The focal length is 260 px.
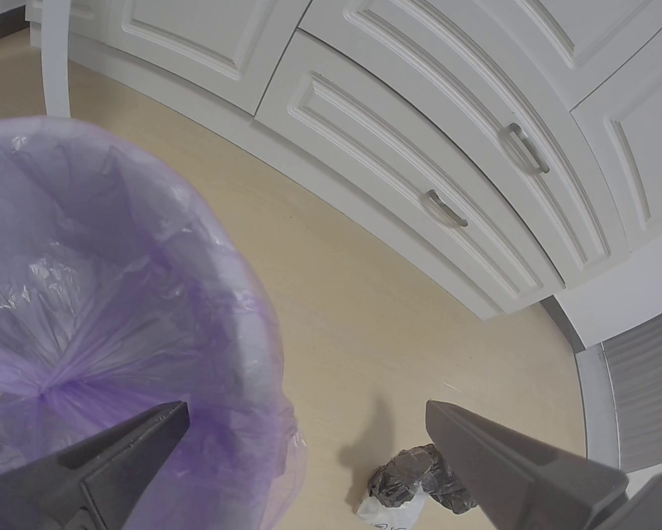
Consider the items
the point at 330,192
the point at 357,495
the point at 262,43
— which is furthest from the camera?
the point at 330,192

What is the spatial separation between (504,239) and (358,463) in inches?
19.85

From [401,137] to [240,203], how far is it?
0.30m

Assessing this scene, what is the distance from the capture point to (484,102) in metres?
0.33

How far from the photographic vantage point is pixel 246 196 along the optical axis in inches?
17.45

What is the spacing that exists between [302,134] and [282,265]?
0.24m

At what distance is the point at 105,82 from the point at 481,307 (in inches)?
43.53

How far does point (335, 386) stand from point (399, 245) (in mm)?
355

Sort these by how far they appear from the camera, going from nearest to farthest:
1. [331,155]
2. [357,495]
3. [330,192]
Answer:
[357,495] → [331,155] → [330,192]

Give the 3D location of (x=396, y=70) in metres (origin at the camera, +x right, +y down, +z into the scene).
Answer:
(0.104, -0.289, 0.332)

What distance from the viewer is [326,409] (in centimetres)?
33.6

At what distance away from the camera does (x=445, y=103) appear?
13.75 inches

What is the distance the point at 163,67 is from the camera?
369 millimetres

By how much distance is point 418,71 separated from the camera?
12.82 inches

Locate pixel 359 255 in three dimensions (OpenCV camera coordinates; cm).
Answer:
(5.8, -2.0, 53.3)

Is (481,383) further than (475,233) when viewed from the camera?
Yes

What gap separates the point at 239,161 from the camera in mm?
477

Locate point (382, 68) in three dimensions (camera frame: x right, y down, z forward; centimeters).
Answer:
(8.4, -29.4, 33.4)

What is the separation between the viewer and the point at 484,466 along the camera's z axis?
0.06 meters

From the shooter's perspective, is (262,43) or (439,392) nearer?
(262,43)

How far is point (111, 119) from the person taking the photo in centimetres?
35.0

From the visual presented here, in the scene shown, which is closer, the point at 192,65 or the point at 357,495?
the point at 357,495

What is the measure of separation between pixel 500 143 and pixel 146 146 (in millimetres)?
608
